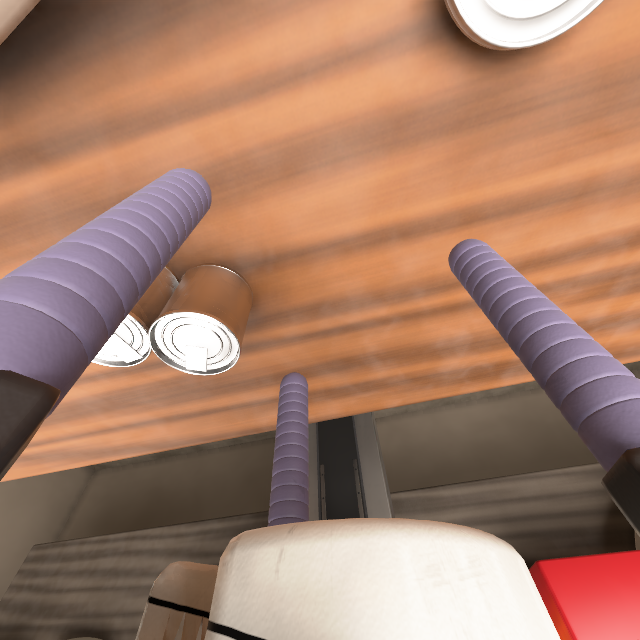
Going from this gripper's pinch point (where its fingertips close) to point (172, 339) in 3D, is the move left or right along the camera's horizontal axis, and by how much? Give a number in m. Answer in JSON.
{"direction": "left", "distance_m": 0.096}

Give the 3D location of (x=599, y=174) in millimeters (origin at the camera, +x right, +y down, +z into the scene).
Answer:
(180, -94, 186)

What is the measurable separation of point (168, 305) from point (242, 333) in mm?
49

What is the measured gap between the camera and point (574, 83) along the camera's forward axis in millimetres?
156

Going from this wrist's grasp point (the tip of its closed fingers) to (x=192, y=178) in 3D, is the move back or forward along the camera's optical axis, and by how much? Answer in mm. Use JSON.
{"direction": "back", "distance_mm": 45}

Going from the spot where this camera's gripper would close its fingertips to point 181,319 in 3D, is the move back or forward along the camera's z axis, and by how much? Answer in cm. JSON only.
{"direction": "forward", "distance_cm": 3.8}

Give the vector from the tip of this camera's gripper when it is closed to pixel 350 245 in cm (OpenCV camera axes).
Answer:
(2.2, -3.9, 7.1)

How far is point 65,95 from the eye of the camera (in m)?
0.15

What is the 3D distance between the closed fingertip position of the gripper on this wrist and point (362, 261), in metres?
0.09

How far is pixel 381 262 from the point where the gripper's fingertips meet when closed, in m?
0.10

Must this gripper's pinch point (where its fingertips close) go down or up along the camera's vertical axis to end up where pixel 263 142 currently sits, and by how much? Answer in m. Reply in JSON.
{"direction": "up", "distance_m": 0.088}

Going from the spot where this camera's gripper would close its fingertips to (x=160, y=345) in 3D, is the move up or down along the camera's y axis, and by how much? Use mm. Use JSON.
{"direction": "down", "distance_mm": 33}

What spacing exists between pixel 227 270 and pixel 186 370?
78 millimetres

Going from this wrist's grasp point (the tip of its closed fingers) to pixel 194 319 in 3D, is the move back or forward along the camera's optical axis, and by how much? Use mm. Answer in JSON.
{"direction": "forward", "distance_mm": 39}

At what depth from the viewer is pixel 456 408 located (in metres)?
1.72

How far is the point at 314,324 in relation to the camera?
258mm

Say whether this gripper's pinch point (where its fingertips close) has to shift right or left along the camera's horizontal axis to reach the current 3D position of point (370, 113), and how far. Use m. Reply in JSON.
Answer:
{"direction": "right", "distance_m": 0.028}

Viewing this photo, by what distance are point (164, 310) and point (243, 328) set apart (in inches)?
1.98

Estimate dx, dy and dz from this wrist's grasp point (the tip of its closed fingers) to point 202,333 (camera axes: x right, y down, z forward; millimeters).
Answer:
(-76, 24, 46)

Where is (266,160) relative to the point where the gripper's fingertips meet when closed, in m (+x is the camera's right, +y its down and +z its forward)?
(-0.032, -0.081, 0.034)
